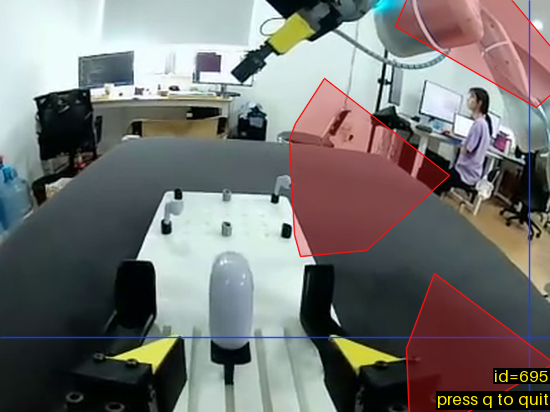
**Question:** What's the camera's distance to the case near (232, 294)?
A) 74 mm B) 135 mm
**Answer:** B)

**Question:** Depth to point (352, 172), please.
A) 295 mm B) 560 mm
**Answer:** B)

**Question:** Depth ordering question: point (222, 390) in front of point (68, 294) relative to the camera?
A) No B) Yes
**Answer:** B)

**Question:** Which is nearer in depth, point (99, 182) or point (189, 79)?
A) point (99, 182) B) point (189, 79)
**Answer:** A)

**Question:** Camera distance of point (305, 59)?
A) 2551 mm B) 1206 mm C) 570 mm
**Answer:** A)

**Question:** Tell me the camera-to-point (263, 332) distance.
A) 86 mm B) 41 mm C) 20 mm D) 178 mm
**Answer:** D)

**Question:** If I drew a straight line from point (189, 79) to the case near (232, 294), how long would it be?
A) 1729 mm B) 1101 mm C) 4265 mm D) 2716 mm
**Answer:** D)

